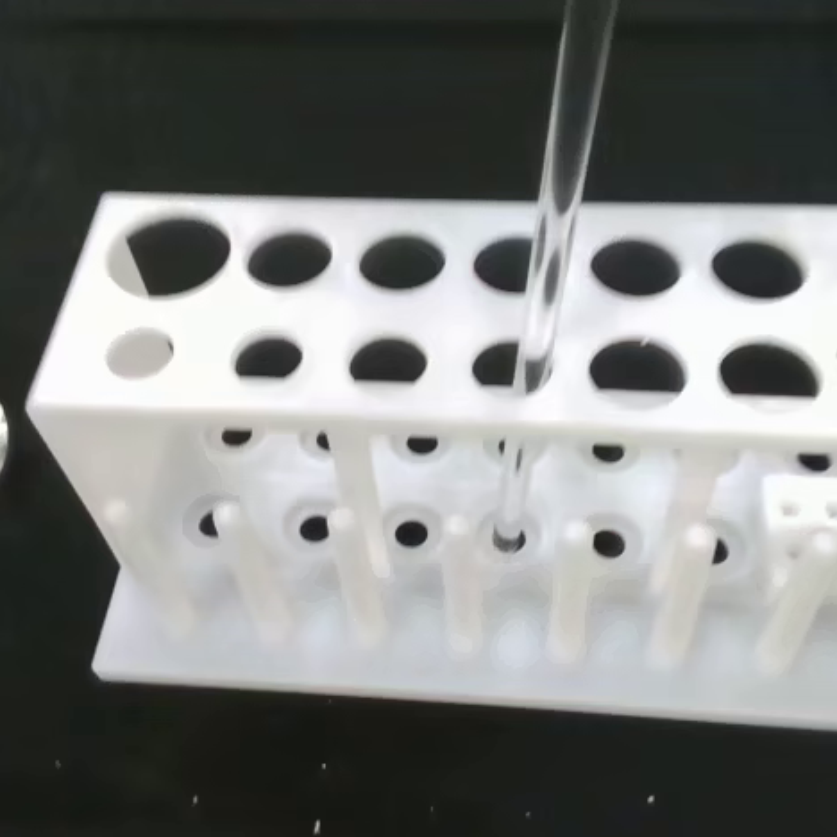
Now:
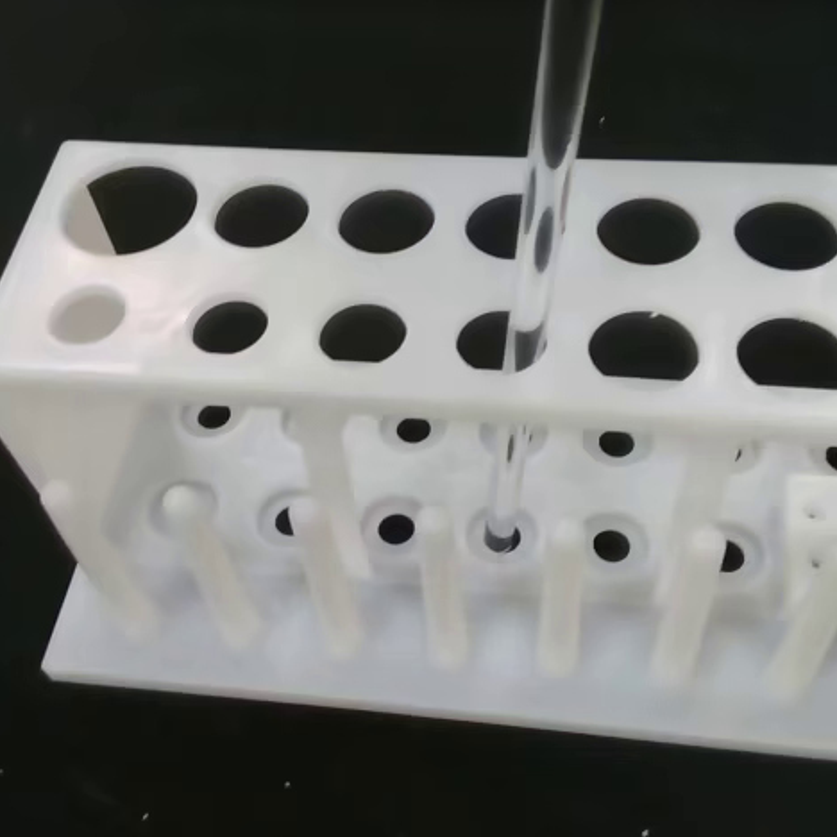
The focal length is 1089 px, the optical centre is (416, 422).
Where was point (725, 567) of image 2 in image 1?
[715, 560]
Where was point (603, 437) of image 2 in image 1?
[595, 447]
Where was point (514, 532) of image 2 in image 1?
[519, 534]
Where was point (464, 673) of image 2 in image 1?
[479, 663]
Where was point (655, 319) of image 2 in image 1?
[644, 346]
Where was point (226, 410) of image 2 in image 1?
[247, 431]
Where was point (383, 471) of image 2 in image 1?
[399, 482]
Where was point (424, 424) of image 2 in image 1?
[432, 440]
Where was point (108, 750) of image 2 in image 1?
[158, 742]
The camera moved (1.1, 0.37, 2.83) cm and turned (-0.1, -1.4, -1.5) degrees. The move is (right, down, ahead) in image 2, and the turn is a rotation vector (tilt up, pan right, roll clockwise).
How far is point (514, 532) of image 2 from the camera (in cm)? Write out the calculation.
In image 1: (519, 534)
Lens distortion: small
Without the rotation = (519, 534) rotated by (0.1, 1.4, 1.5) degrees = (543, 535)
Parallax in x = 543 - 514 = 29 px
Pixels from centre = 543 - 416 = 127 px
Depth = (focal length · move right - pixels from centre · move ahead) / parallax = (1089 · 1.1 - 127 · 2.83) / 29 = (1197.9 - 359.41) / 29 = 838.49 / 29 = 28.9 cm
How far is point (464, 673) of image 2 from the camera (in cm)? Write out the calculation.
In image 1: (479, 663)
Lens distortion: small
Without the rotation = (479, 663) rotated by (0.1, 1.4, 1.5) degrees = (499, 663)
Parallax in x = 499 - 464 = 35 px
Pixels from centre = 499 - 416 = 83 px
Depth = (focal length · move right - pixels from centre · move ahead) / parallax = (1089 · 1.1 - 83 · 2.83) / 35 = (1197.9 - 234.89) / 35 = 963.01 / 35 = 27.5 cm
